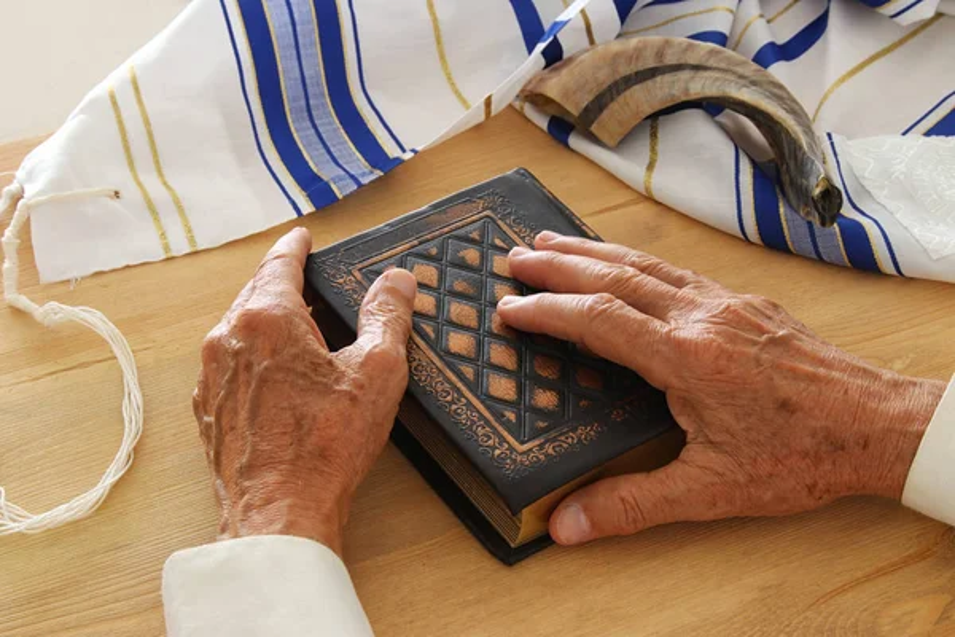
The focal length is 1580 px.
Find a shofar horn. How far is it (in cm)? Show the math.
Pixel: (677, 80)
Opposite edges: (556, 64), (820, 150)
Span in pixels = sqrt((820 - 556)^2 + (150 - 64)^2) = 278 px
Actual span: about 15.0 cm
Distance = focal length * actual span / span in pixels = 1580 * 15.0 / 278 = 85.3 cm
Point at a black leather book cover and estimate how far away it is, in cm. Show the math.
Pixel: (484, 357)
Opposite edges: (395, 220), (592, 468)
Span in pixels = sqrt((592 - 395)^2 + (468 - 220)^2) = 317 px
Actual span: about 14.2 cm
Distance = focal length * actual span / span in pixels = 1580 * 14.2 / 317 = 70.8 cm
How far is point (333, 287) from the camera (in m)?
0.730
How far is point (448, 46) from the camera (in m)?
0.903
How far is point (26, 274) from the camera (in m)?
0.797
